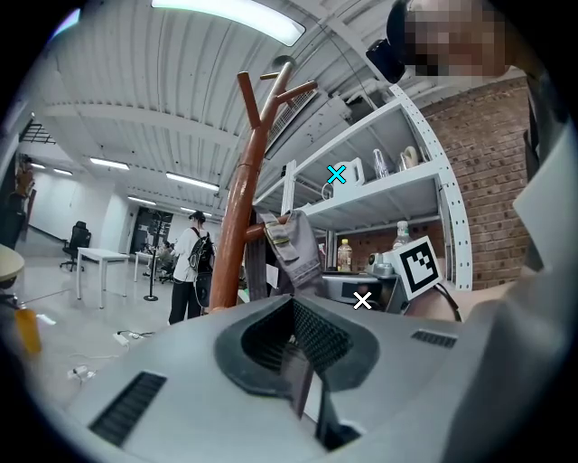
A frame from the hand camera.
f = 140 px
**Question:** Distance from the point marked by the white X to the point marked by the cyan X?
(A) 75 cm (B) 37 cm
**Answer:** A

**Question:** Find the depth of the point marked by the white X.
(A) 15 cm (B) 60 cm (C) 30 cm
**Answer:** A

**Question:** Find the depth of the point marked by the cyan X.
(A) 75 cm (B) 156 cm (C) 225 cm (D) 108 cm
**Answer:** A

